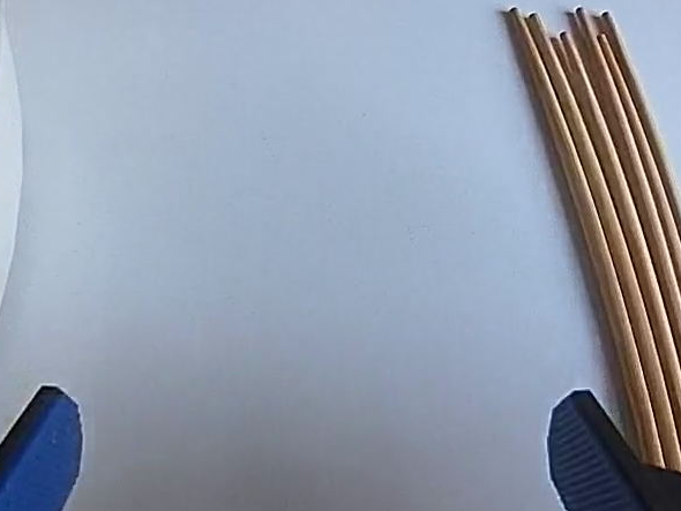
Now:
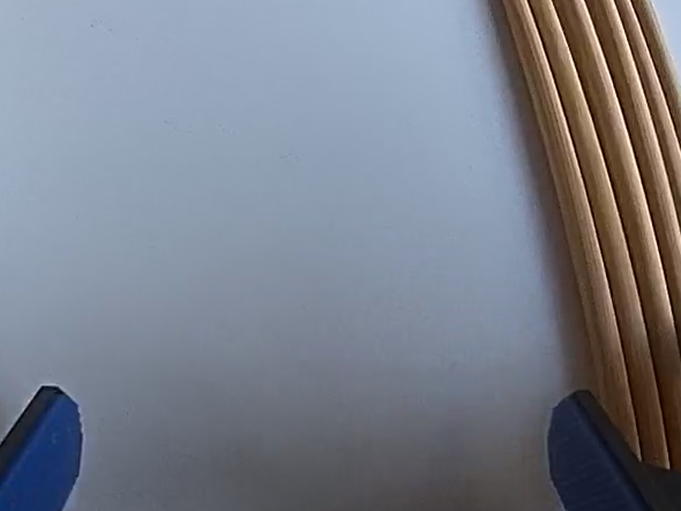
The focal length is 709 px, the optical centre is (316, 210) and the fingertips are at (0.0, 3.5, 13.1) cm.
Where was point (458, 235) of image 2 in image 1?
[509, 310]
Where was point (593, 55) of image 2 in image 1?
[612, 160]
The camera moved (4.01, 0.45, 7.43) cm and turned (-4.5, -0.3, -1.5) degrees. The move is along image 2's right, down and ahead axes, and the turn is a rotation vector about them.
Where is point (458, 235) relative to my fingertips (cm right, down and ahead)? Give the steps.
Match in image 1: (509, 310)
Lens distortion: too large to triangulate
Estimated depth ≈ 15.9 cm
Right of the camera = (x − centre x) × depth ÷ focal length = (458 − 316) × 15.9 ÷ 709 = 3.2 cm
Down from the camera = (y − centre y) × depth ÷ focal length = (235 − 210) × 15.9 ÷ 709 = 0.6 cm
Offset = (right, down, depth) − fingertips = (3.2, 0.6, 15.9) − (0.0, 3.5, 13.1) = (3.2, -2.9, 2.8) cm
Between the fingers? no
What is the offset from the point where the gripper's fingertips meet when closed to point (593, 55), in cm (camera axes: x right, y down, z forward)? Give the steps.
Match in image 1: (612, 160)
Lens distortion: too large to triangulate
Estimated depth ≈ 17.4 cm
Right of the camera ≈ 7.3 cm
Down from the camera ≈ -4.1 cm
Offset = (right, down, depth) − fingertips = (7.3, -4.1, 17.4) − (0.0, 3.5, 13.1) = (7.3, -7.6, 4.3) cm
Between the fingers? no
